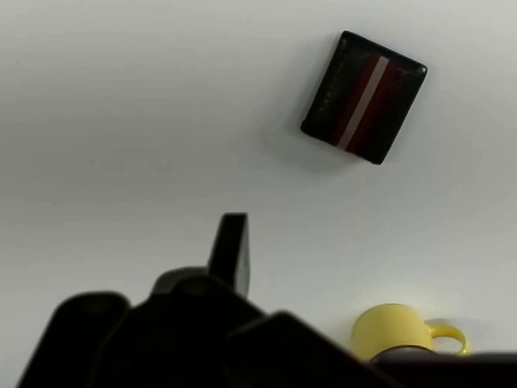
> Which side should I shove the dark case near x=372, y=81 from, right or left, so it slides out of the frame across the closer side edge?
left
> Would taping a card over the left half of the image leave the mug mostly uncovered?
yes
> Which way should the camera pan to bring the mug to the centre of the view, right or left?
right
